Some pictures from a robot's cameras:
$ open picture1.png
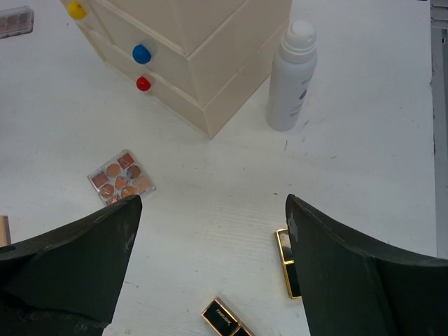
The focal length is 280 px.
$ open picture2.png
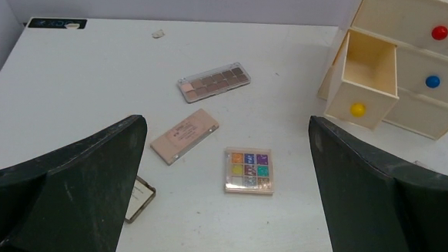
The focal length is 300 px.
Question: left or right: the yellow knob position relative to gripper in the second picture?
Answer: right

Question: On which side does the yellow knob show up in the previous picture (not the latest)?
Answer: left

